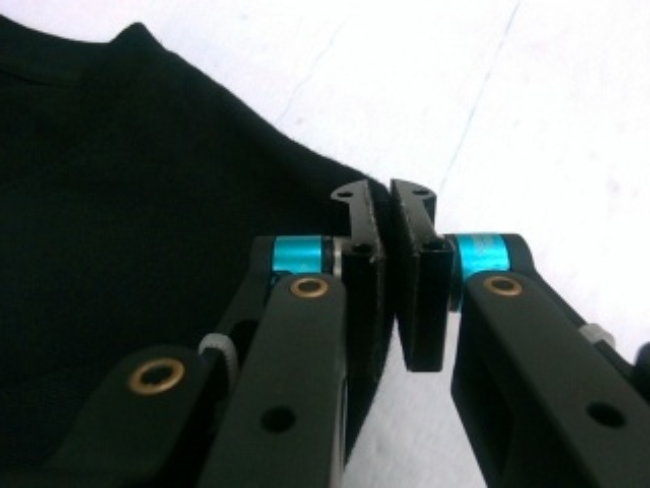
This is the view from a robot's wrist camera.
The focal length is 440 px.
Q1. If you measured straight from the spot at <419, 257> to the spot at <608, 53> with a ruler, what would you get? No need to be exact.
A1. About 8 in.

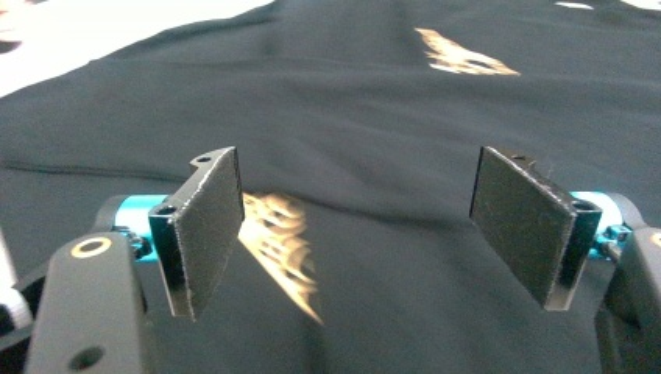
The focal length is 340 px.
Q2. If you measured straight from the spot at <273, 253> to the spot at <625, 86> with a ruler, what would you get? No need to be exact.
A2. About 11 in.

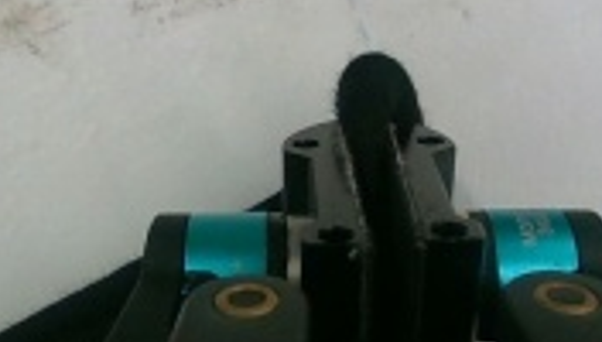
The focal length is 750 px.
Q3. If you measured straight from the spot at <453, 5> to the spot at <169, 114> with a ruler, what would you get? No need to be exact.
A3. About 2 in.

